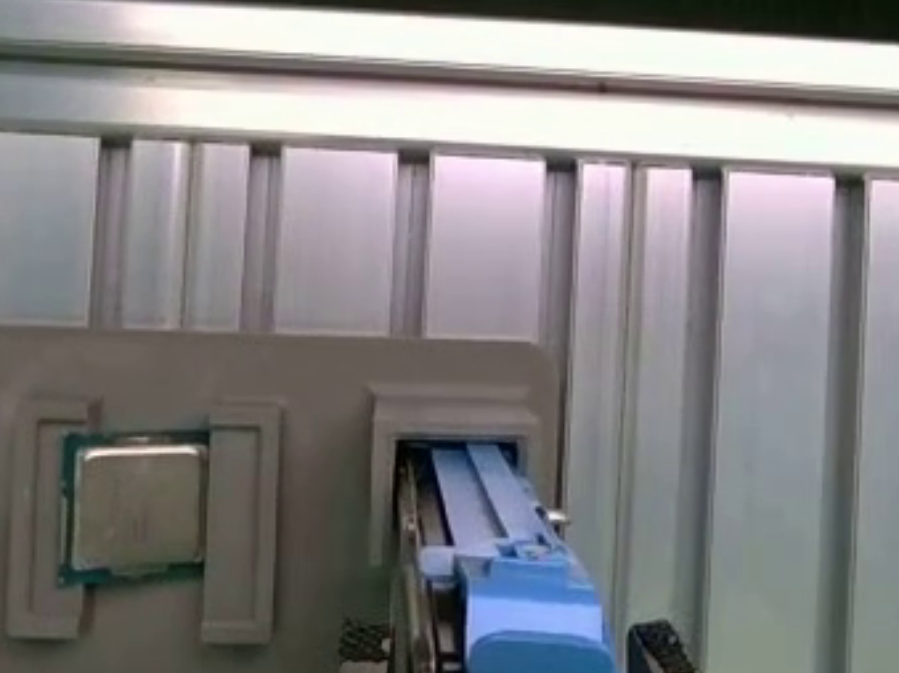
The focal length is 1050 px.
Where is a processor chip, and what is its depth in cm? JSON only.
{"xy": [131, 486], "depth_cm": 25.7}
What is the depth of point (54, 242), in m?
0.275
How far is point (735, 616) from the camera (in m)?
0.280
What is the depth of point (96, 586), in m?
0.265
